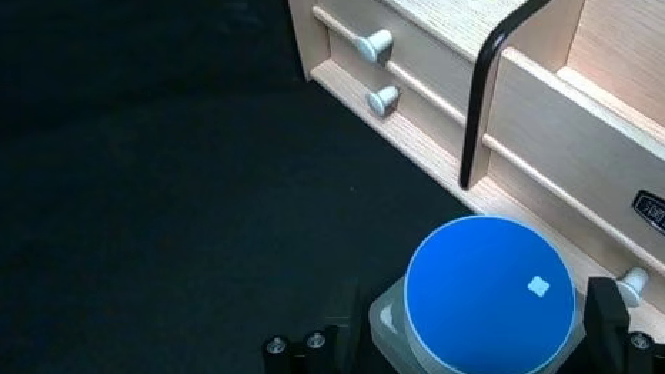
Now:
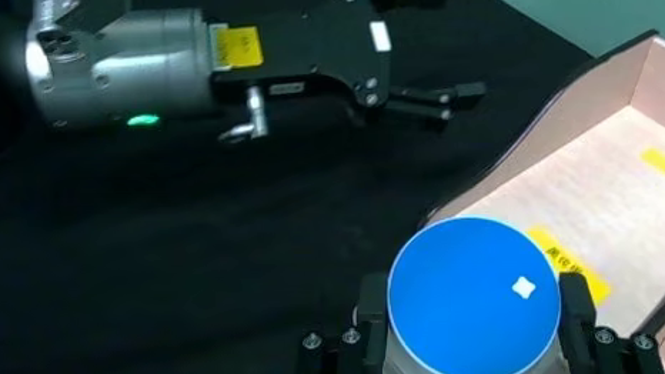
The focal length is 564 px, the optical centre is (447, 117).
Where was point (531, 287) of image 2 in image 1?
moved
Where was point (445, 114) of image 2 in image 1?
out of view
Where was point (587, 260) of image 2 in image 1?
out of view
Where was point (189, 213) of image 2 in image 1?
[39, 1]
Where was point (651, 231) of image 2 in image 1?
out of view
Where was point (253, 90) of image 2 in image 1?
out of view
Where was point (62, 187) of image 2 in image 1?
out of view
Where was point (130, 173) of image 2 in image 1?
out of view
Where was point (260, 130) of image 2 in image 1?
out of view
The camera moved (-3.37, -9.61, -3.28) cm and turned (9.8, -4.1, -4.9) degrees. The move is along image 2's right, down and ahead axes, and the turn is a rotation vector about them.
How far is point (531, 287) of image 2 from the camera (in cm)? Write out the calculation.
Match in image 1: it moved, so can't triangulate
Estimated depth: about 15.3 cm
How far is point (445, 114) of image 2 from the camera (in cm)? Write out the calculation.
Match in image 1: out of view, so can't triangulate
Estimated depth: about 31.3 cm
